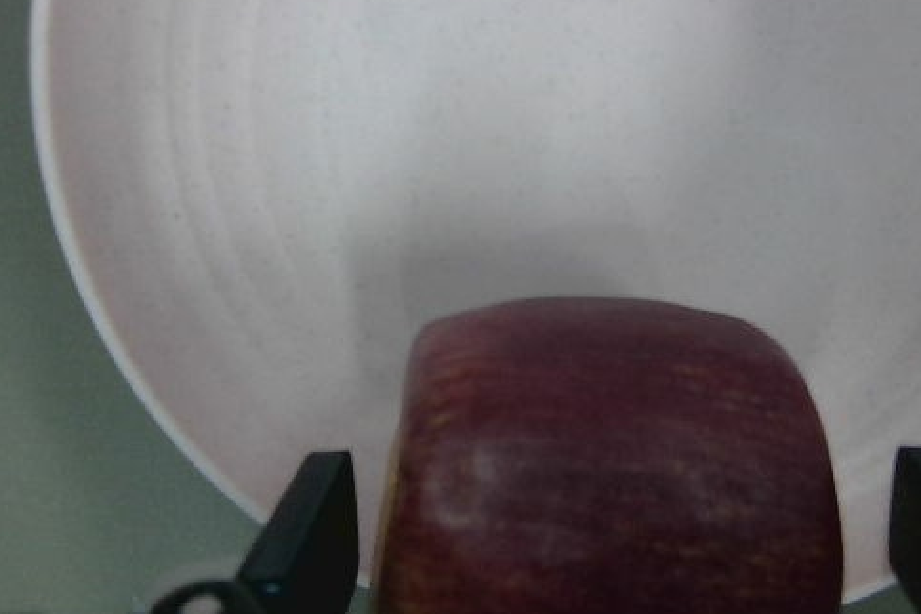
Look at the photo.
Suppose a camera move to centre the apple is too large. Which side of centre will the apple end up on, left or right?
Left.
To protect a centred gripper from the apple, on which side should a bumper pad go, left or right?
Right.
